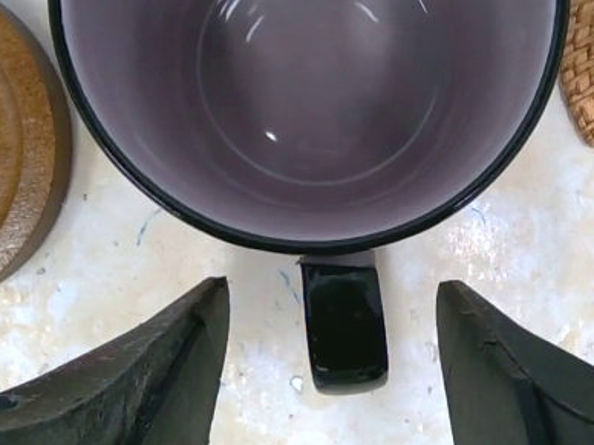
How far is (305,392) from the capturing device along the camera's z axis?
203mm

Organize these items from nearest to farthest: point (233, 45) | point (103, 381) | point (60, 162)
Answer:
1. point (103, 381)
2. point (233, 45)
3. point (60, 162)

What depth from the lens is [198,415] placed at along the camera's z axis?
12.2 cm

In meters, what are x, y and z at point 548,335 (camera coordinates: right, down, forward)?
(0.085, 0.038, 0.197)

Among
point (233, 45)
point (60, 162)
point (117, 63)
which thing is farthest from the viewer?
point (60, 162)

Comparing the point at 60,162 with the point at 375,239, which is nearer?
the point at 375,239

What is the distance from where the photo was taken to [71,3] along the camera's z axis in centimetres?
10.2

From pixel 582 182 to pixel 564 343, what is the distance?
5.5cm

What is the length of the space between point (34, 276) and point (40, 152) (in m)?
0.043

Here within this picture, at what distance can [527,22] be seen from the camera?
0.354ft

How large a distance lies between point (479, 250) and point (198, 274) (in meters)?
0.093

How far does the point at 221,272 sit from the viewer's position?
7.88 inches

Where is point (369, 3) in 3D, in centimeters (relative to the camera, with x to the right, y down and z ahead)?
(2.1, -6.3, 16.9)

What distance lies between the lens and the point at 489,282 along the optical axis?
19.6 centimetres

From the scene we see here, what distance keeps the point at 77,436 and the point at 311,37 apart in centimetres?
13.4

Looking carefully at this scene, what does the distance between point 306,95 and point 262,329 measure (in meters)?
0.078

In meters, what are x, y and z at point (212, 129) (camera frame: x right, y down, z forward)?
(-0.023, -0.026, 0.169)

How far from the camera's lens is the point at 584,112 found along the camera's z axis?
0.184m

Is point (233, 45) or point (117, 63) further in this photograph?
point (233, 45)

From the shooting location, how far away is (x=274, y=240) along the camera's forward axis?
0.104 meters

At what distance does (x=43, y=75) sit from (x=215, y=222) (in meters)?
0.113

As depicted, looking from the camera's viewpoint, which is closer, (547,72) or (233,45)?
(547,72)

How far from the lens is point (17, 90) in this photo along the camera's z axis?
187 millimetres
